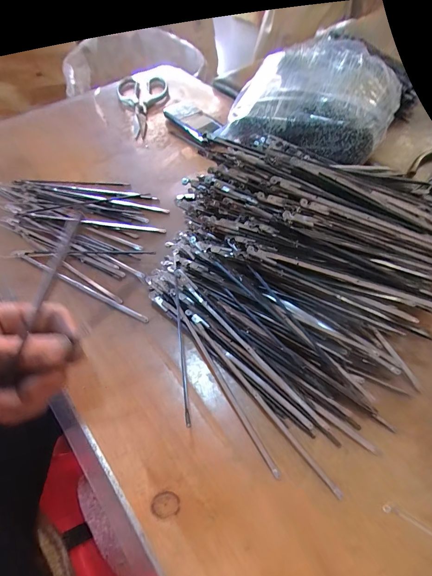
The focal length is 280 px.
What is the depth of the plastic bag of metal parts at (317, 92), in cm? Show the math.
Edge pixels: (231, 105), (400, 105)
Real size parallel to the image plane ~ 26.0 cm
Size in pixels = 400 - 231 = 169 px
Depth = focal length * real size / size in pixels = 280 * 26.0 / 169 = 43.1 cm
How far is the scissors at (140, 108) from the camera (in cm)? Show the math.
Edge pixels: (136, 80), (136, 140)
Real size parallel to the image plane ~ 11.1 cm
Size in pixels = 140 - 80 = 60 px
Depth = focal length * real size / size in pixels = 280 * 11.1 / 60 = 51.8 cm
